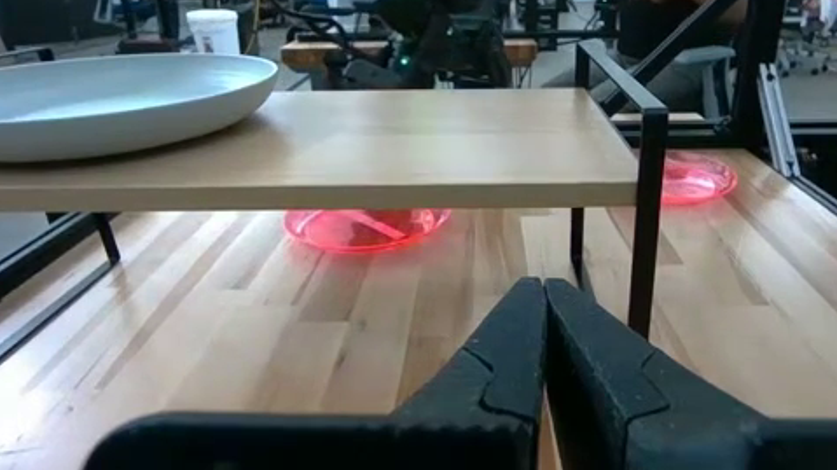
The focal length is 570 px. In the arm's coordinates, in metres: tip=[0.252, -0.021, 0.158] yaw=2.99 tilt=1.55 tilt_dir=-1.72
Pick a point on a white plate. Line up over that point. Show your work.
White plate: pixel (56, 93)
Where the gripper would land: below the image
Offset right in the image ≈ -0.304 m
Offset up in the image ≈ 0.276 m
Image right, in the arm's axes = (cos(yaw), sin(yaw)) = (cos(2.99), sin(2.99)) = (-0.989, 0.151)
Image up, in the arm's axes = (-sin(yaw), cos(yaw)) = (-0.151, -0.989)
Move = offset right × image right + offset up × image up = -0.304 × (-0.989, 0.151) + 0.276 × (-0.151, -0.989) = (0.259, -0.319) m
Goal = tip + move = (0.252, -0.021) + (0.259, -0.319) = (0.511, -0.340) m
Length of the move = √(0.259² + (-0.319)²) = 0.411 m
Lined up before the move (within 0.02 m)? 0.411 ≥ 0.02, so no
